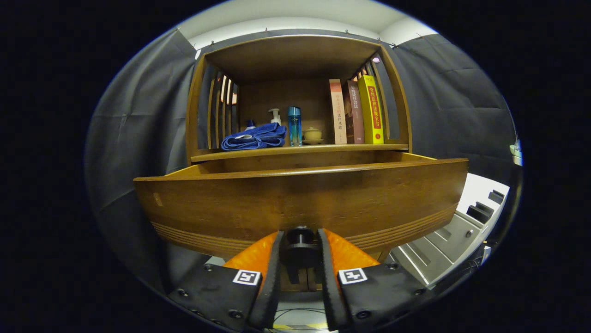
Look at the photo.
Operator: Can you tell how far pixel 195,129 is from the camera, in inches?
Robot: I'd estimate 13.8 inches.
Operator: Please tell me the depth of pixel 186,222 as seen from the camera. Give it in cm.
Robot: Somewhere near 16.0 centimeters.
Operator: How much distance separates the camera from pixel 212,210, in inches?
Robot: Around 6.0 inches.
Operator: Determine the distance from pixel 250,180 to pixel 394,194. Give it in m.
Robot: approx 0.162 meters
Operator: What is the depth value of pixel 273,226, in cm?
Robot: Somewhere near 15.9 centimeters.
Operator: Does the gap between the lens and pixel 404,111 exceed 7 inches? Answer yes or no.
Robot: Yes
